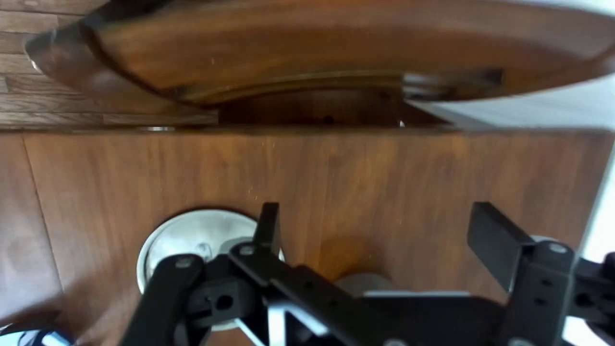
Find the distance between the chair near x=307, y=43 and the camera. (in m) 0.245
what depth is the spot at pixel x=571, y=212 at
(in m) 0.529
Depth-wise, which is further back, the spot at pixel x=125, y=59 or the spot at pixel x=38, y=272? spot at pixel x=38, y=272
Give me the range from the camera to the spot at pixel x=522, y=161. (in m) 0.490
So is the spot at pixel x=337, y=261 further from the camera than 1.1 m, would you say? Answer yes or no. no
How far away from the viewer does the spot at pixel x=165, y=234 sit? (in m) 0.454
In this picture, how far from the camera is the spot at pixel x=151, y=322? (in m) 0.084
